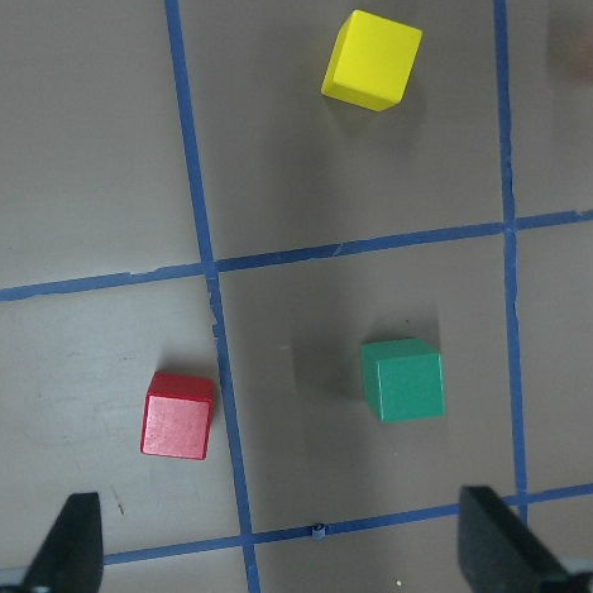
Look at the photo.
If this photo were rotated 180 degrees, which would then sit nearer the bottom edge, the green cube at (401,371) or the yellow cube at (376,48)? the yellow cube
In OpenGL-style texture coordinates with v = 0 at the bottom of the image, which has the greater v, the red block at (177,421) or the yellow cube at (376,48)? the yellow cube
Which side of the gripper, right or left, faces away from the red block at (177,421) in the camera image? right
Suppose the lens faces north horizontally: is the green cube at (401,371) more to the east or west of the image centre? east
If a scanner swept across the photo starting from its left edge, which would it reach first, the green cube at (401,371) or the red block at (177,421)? the red block
